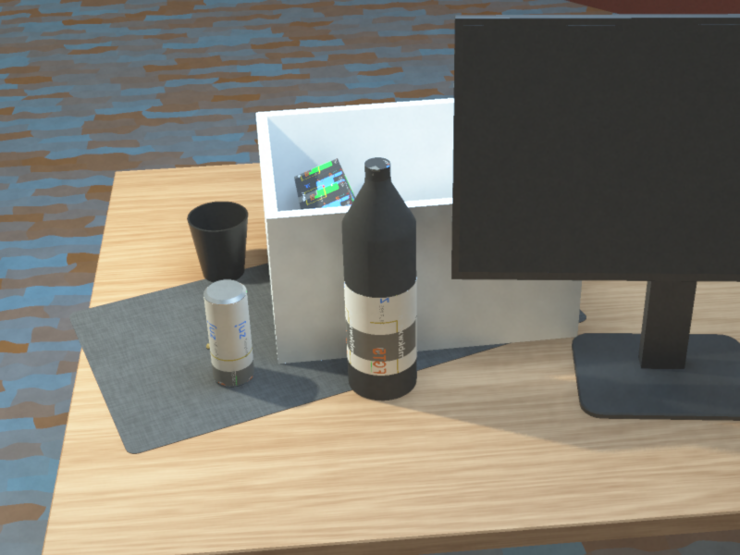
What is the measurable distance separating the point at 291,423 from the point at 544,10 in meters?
3.629

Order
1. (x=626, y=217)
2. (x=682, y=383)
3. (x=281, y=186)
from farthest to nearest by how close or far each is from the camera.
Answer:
(x=281, y=186) > (x=682, y=383) > (x=626, y=217)

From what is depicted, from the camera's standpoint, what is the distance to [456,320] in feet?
5.255

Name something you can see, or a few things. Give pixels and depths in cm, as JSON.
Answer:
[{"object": "cup", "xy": [219, 245], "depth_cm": 172.5}]

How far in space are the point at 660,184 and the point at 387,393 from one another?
16.50 inches

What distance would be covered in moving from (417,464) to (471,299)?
10.00 inches

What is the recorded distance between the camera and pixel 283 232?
1.499 m

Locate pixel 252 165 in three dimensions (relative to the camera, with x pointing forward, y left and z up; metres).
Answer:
(2.078, 0.200, 0.190)

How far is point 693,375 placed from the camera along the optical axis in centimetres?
155.0

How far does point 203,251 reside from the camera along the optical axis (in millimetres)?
1739

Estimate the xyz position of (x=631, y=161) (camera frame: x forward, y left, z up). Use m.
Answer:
(1.393, -0.297, 0.132)

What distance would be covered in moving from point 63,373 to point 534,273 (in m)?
1.732

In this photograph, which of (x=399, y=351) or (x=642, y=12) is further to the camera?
(x=642, y=12)

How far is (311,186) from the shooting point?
171.6 cm

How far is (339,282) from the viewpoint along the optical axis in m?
1.548

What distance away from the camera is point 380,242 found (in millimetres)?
1410

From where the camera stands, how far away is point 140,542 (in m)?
1.342
